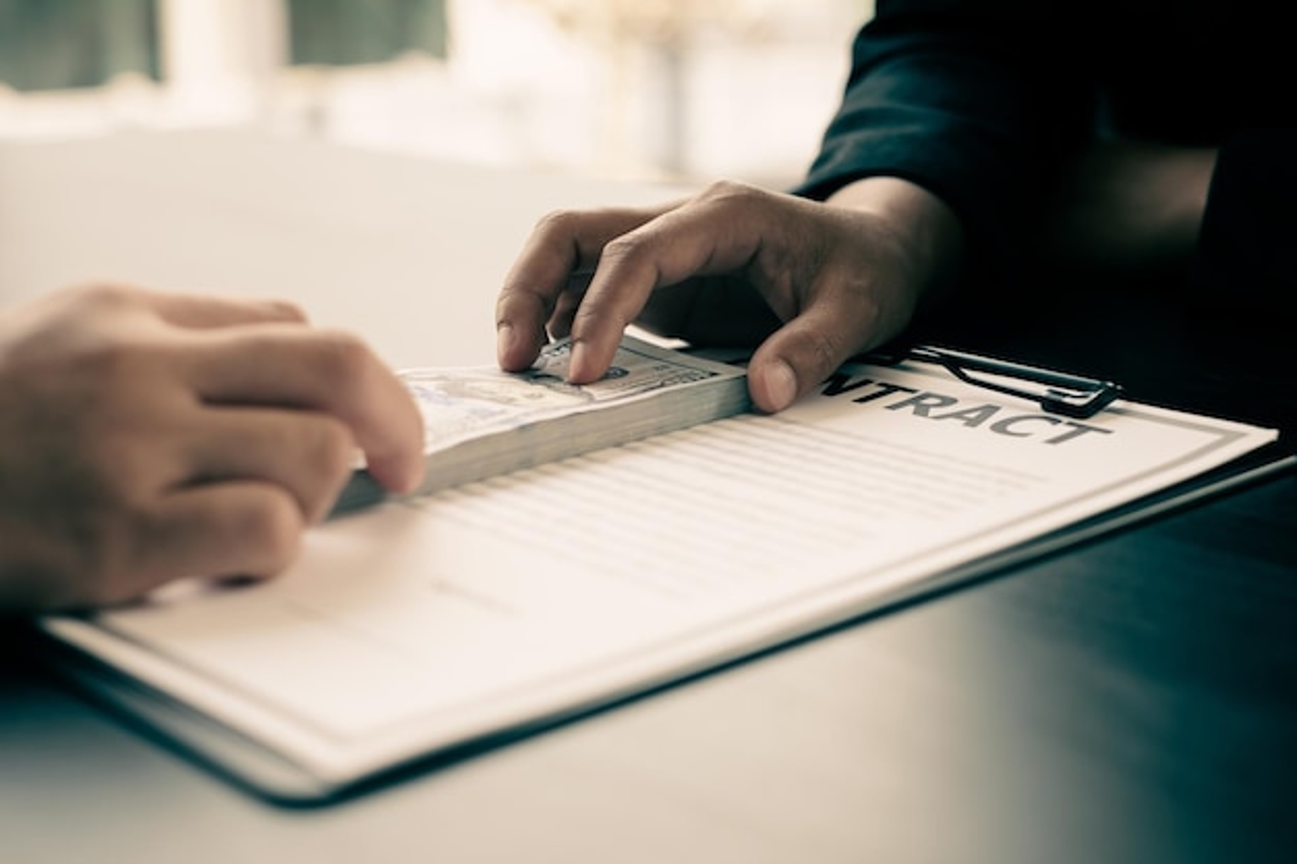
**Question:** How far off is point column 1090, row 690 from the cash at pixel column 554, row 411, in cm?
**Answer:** 17.9 cm

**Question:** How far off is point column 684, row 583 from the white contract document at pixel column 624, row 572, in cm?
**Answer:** 1.4 cm

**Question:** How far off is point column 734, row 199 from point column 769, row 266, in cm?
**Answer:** 2.4 cm

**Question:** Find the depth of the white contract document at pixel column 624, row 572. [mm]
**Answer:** 485 mm

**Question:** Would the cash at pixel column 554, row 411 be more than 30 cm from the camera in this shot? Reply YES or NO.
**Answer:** YES

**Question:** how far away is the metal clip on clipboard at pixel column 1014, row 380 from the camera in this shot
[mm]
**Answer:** 652 mm

